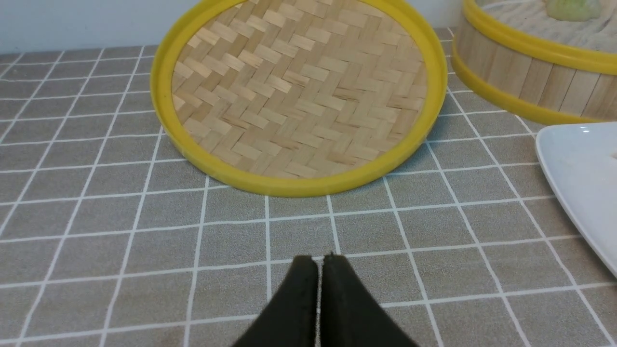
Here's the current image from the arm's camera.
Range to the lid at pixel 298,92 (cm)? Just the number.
39.2
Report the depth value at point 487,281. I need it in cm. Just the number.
27.6
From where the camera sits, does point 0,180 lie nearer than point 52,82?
Yes
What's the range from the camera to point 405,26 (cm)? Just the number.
41.5
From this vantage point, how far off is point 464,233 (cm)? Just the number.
30.7
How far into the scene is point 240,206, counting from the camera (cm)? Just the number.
32.6
